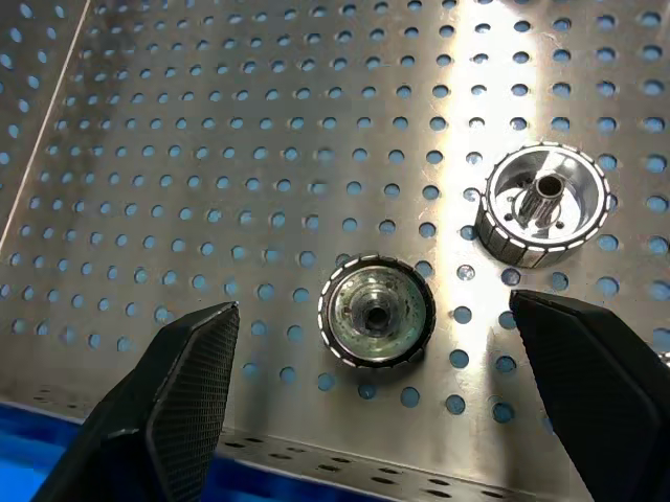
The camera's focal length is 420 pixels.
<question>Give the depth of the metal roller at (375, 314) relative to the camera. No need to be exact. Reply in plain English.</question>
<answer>The camera is 0.14 m from the metal roller at (375, 314).</answer>
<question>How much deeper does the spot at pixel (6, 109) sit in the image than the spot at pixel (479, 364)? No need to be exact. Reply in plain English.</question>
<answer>Something like 0.06 m.</answer>
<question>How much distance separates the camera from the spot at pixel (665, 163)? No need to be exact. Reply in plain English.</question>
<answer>0.14 m or so.</answer>
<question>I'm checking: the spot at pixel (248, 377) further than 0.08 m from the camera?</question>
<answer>yes</answer>
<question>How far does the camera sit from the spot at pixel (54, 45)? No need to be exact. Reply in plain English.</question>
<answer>It's about 0.22 m away.</answer>
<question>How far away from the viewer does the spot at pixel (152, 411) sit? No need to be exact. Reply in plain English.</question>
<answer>Roughly 0.06 m from the viewpoint.</answer>
